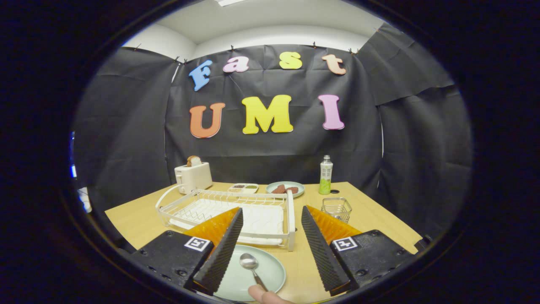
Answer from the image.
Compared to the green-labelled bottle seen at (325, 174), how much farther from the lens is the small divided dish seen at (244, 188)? Depth difference is 16.2 centimetres.
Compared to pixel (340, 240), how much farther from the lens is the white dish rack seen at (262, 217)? Depth difference is 34.5 centimetres.
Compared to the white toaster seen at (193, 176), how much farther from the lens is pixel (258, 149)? Depth difference is 30.0 centimetres.
